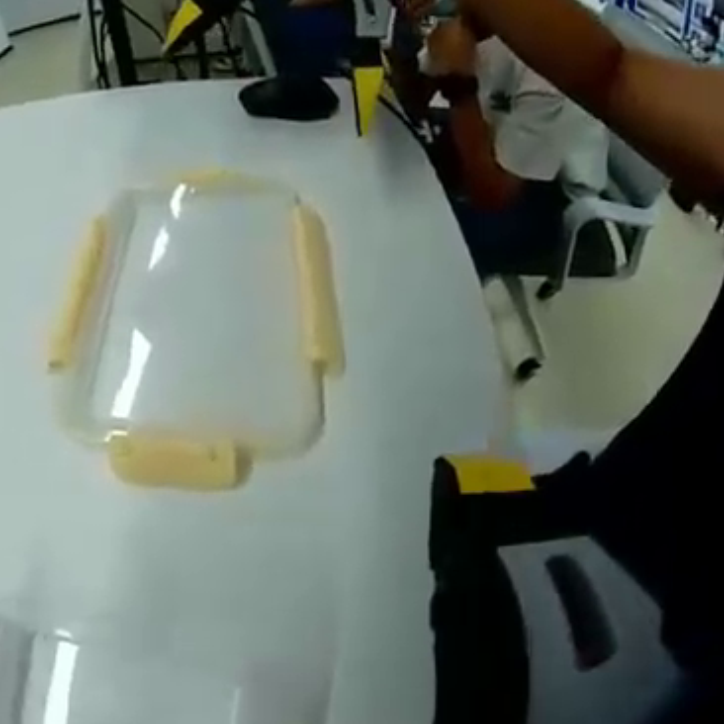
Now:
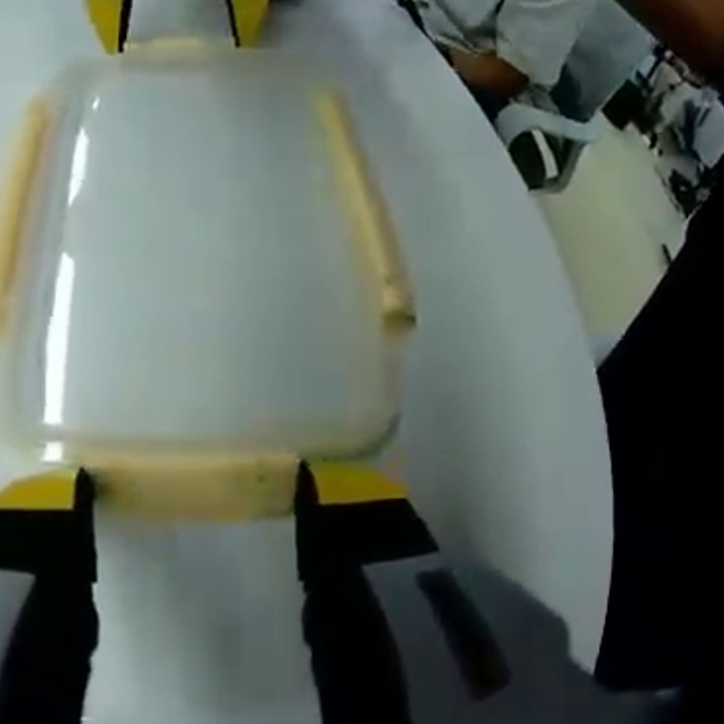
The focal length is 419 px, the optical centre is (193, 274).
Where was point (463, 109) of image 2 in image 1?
[441, 221]
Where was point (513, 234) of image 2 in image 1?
[454, 327]
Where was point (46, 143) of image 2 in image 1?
[112, 242]
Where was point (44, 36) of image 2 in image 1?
[122, 155]
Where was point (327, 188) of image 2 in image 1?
[294, 289]
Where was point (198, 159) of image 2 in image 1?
[209, 264]
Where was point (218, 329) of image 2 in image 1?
[196, 374]
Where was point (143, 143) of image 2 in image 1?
[175, 250]
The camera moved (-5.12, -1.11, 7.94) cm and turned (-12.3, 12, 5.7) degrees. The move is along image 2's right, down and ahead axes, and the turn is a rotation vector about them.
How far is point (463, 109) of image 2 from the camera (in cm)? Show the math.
Same point in image 1: (441, 221)
Lens distortion: too large to triangulate
Depth ≈ 20.5 cm
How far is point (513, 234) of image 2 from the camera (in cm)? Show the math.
Same point in image 1: (454, 327)
Lens distortion: too large to triangulate
Depth ≈ 16.3 cm
